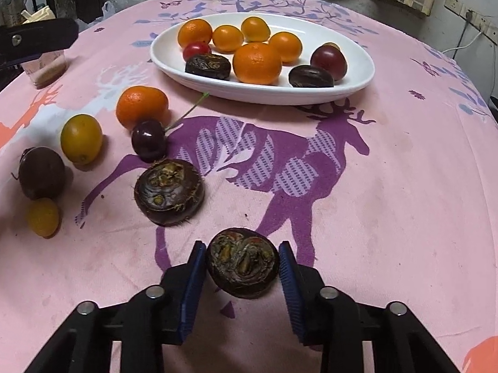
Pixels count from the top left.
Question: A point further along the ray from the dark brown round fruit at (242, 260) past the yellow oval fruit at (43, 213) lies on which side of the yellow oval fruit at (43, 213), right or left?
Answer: left

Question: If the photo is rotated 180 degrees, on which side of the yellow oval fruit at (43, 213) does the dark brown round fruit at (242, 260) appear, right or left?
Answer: left

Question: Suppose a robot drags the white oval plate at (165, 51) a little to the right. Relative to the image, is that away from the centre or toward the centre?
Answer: toward the centre

